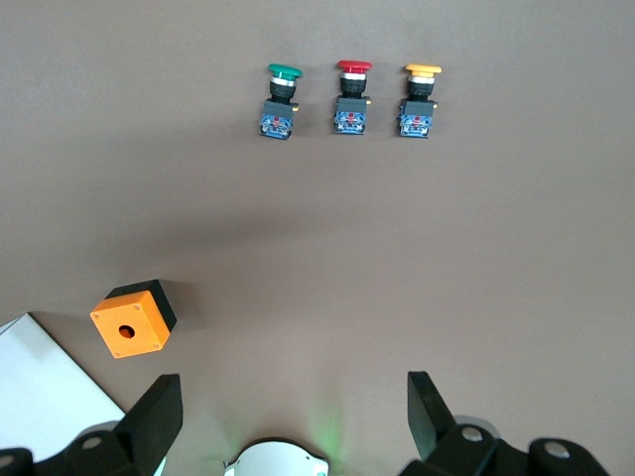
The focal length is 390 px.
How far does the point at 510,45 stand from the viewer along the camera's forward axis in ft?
1.391

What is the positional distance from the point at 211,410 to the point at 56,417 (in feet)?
0.731

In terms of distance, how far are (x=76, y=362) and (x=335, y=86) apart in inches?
22.63

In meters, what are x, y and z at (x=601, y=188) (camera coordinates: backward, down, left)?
(-0.490, -0.065, -0.364)

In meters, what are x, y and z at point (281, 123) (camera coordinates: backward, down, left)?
(-0.434, -0.131, 0.043)

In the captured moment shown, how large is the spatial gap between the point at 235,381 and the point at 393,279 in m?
0.308

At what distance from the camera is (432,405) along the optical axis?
122 millimetres

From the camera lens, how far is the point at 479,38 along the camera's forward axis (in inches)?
16.59

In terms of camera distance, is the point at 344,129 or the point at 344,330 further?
the point at 344,330

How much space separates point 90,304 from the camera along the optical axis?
564mm

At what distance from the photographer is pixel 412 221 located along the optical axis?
1.673 feet

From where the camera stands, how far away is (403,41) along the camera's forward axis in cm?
42.3

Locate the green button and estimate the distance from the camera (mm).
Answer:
(282, 98), 427 mm

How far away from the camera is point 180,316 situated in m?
0.573

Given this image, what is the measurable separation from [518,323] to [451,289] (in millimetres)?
125

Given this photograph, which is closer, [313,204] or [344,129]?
[344,129]

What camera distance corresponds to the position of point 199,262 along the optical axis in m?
0.536

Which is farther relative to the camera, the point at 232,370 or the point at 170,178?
the point at 232,370
